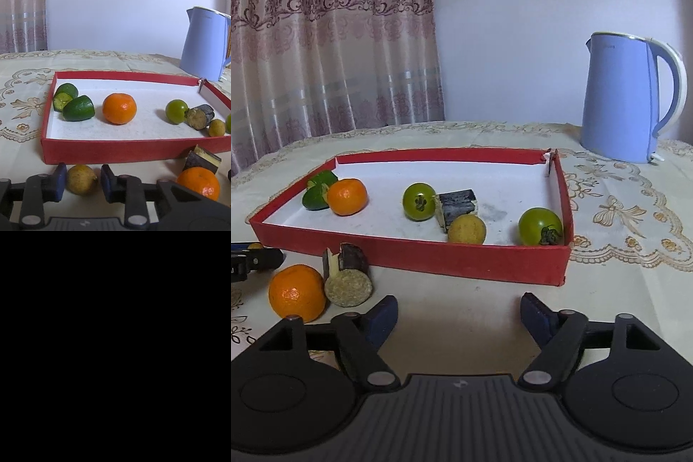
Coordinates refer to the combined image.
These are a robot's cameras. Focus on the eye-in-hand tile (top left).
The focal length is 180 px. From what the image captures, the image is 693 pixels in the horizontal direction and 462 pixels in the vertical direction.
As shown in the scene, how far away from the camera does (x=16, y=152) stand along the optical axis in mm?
172

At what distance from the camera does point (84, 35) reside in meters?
1.15

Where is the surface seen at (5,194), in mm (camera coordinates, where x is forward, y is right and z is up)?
(71, -53, -39)

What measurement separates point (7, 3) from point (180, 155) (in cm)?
115.1

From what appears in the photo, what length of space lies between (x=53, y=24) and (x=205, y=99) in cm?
118.5

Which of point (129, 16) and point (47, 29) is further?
point (47, 29)

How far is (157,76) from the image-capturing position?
1.138 feet

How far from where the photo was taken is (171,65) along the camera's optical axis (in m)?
0.59

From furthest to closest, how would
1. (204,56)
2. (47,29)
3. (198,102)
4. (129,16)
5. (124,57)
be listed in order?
(47,29) > (129,16) > (124,57) > (204,56) > (198,102)

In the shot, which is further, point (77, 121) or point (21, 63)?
point (21, 63)

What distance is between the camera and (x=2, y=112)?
0.23 meters

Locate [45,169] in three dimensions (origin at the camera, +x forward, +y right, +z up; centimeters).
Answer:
(15.9, -6.6, -5.2)

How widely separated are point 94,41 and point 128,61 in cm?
74.4

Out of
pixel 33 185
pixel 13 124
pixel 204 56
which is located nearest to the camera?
pixel 33 185

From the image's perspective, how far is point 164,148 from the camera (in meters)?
0.18

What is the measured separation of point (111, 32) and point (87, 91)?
94.8 cm

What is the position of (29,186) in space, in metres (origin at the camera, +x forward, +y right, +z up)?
(0.081, -0.043, -0.037)

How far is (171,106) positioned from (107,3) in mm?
1047

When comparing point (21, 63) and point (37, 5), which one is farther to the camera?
point (37, 5)

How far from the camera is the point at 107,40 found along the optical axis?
1.15 m

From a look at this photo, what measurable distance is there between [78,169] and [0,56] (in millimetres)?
591

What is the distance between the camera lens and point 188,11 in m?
0.50

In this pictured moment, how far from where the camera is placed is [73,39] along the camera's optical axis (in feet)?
3.88
